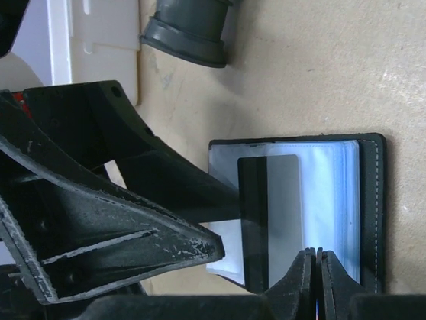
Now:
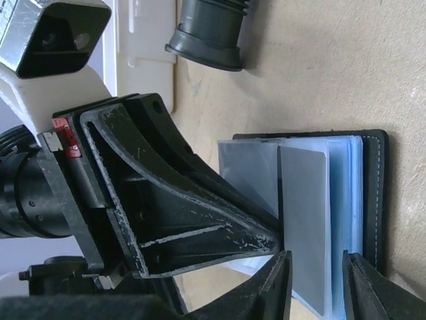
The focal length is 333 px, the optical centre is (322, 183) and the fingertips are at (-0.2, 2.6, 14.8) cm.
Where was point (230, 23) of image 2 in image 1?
[213, 13]
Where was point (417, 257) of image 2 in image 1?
out of view
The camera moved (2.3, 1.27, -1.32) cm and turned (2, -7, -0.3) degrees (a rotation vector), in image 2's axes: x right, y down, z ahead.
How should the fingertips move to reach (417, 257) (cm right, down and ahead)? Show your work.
Same point in image 1: out of view, so can't triangulate
Depth: about 14.2 cm
Right of the camera = (x - centre x) * depth / focal length = (417 - 322) * 14.2 / 333 = 4.1 cm
Down from the camera = (y - centre y) * depth / focal length = (257 - 183) * 14.2 / 333 = 3.2 cm
Offset = (right, down, depth) - fingertips = (4.1, 3.2, 14.2) - (-0.2, 2.6, 14.8) = (4.3, 0.6, -0.6) cm
Would closing now pinch that exact spot? maybe
